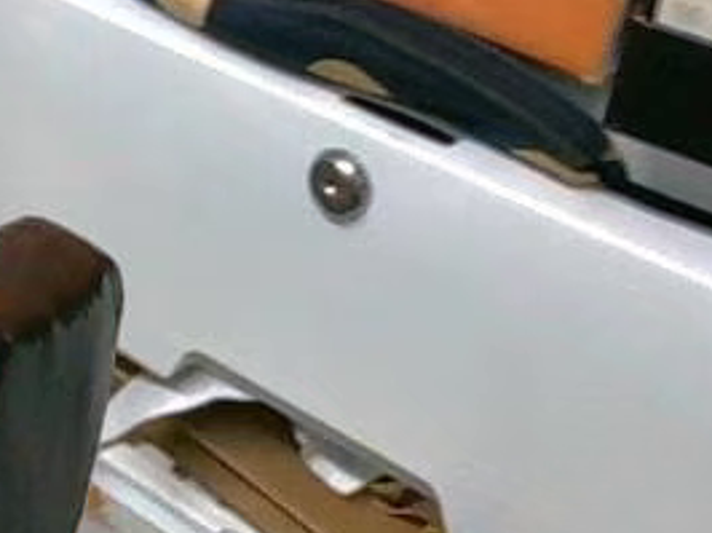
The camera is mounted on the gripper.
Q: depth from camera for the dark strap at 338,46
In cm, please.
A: It's about 32.4cm away.
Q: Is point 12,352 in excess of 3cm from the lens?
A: yes
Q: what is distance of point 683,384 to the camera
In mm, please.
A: 307mm from the camera.
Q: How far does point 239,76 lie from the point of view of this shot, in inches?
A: The depth is 13.7in.
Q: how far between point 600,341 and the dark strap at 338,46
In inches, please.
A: Roughly 4.6in in a straight line.
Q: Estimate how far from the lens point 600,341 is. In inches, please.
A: It's 12.5in away.
